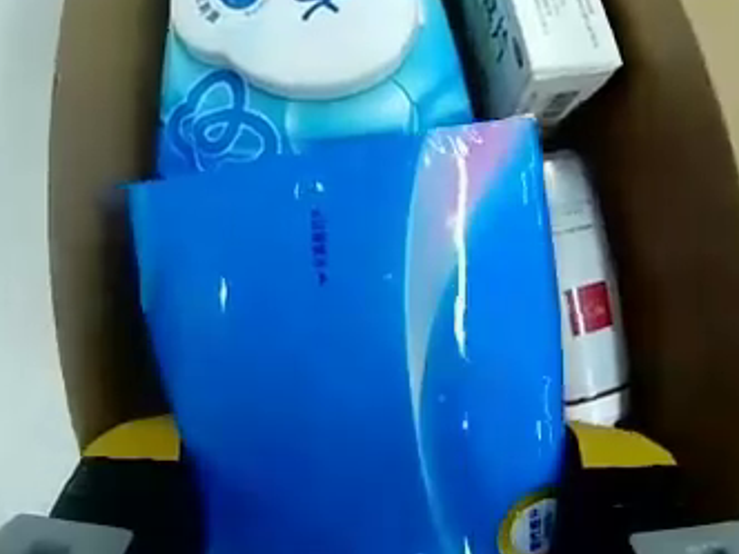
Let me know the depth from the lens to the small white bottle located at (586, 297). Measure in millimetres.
137 mm
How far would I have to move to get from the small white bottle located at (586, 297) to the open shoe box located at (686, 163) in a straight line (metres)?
0.055 m
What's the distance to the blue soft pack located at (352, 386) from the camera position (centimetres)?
8.4 cm
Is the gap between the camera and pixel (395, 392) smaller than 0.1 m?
Yes
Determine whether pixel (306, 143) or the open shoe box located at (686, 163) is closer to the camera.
The open shoe box located at (686, 163)
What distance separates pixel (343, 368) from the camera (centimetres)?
8.4 cm
